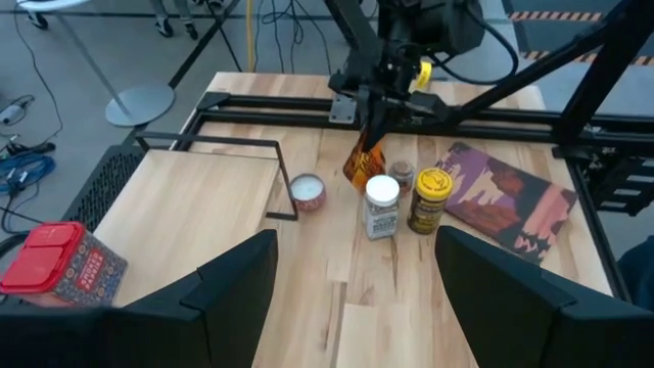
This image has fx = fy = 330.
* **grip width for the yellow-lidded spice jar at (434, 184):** 4.4 cm.
